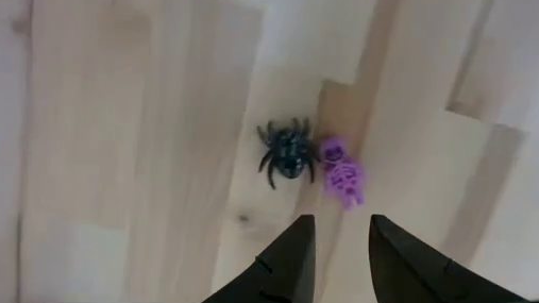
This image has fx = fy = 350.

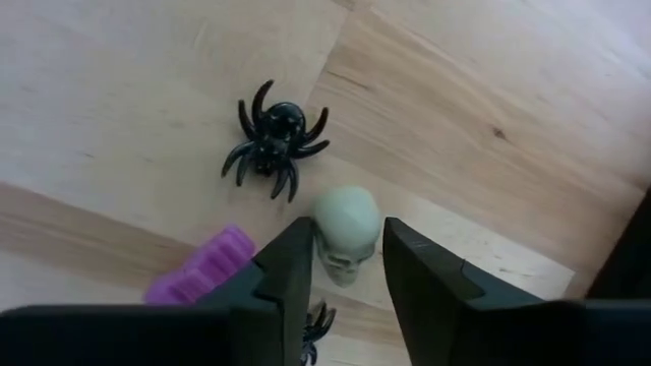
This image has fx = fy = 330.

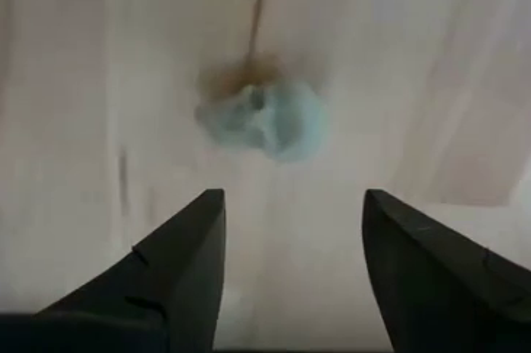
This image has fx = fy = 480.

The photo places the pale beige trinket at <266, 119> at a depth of 12 cm.
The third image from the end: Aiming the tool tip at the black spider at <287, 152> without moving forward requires 2 cm to the left and 1 cm up.
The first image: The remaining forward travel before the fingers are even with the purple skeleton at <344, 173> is 5 cm.
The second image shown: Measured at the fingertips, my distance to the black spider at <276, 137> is 4 cm.
